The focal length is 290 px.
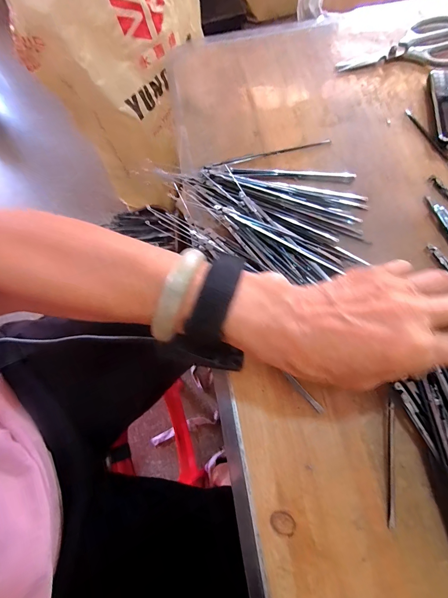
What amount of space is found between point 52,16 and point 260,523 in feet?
2.486

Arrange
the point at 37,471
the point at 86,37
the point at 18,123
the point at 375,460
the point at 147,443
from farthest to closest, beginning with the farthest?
the point at 18,123, the point at 147,443, the point at 86,37, the point at 37,471, the point at 375,460

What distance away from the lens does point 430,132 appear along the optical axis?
1.165 ft

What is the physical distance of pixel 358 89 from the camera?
0.393 meters

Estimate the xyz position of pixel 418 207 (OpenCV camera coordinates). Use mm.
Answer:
(226, -105, 325)

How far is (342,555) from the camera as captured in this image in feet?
0.739

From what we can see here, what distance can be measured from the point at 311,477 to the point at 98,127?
0.934 meters

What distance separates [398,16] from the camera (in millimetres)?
421

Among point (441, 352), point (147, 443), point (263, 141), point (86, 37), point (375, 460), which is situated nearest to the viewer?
point (441, 352)

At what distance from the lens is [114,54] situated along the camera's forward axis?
23.31 inches

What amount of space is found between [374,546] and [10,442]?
332 millimetres

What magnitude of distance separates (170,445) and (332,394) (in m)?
0.685

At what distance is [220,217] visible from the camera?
31.3cm

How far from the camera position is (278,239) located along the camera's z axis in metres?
0.302

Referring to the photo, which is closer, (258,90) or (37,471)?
(37,471)

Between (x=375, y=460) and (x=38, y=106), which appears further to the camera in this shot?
(x=38, y=106)

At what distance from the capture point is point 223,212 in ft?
1.008

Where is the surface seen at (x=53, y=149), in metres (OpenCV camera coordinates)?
(-0.807, -0.714, 1.430)

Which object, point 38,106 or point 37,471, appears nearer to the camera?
point 37,471

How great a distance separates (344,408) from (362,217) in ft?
0.695

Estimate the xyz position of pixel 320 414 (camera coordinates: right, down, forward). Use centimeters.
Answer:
(8.9, 10.6, 26.0)

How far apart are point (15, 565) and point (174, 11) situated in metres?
0.904

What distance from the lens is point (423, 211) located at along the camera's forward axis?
323mm
